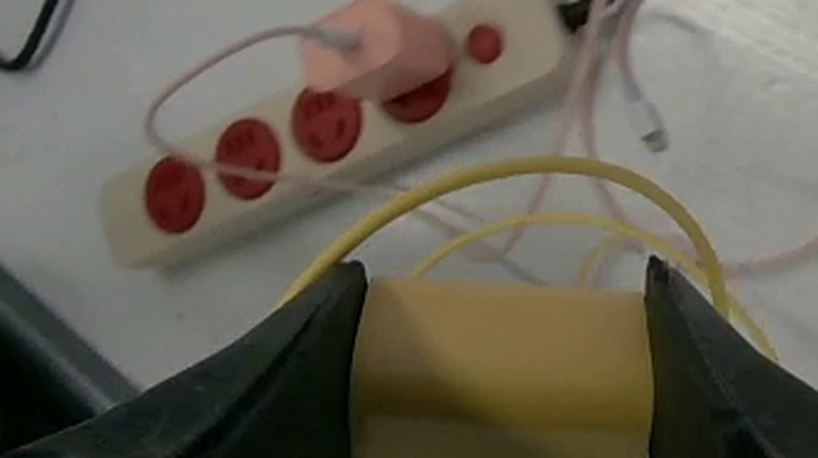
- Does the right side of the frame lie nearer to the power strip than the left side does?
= no
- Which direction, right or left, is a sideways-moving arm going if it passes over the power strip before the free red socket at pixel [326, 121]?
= right
